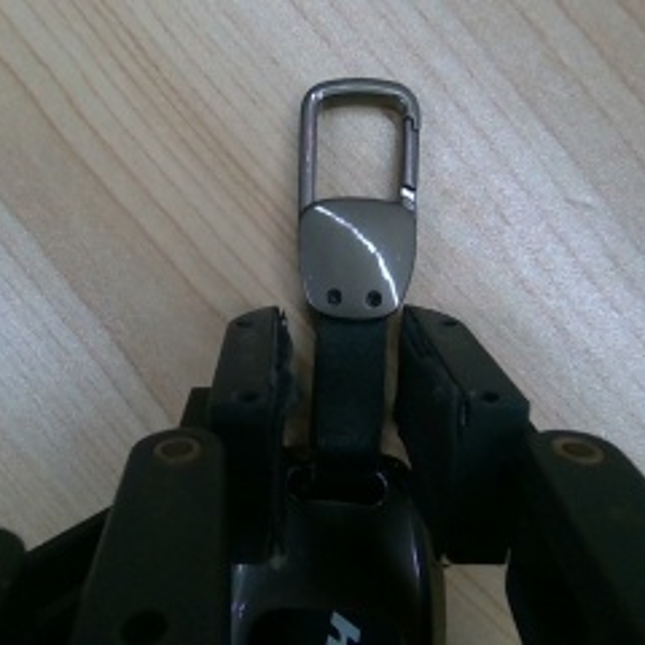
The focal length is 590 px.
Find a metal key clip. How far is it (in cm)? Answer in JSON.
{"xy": [358, 229], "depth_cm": 8.5}
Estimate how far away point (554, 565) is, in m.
0.06
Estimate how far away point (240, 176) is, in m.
0.11
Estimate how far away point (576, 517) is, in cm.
5.7
